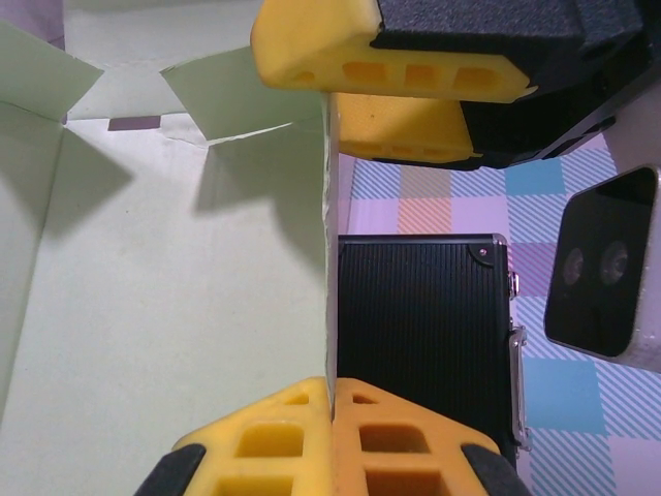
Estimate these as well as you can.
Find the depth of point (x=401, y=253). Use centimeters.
42.8 centimetres.
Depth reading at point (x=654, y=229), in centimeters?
8.2 centimetres.
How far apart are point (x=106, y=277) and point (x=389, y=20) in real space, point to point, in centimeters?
17.5 centimetres.
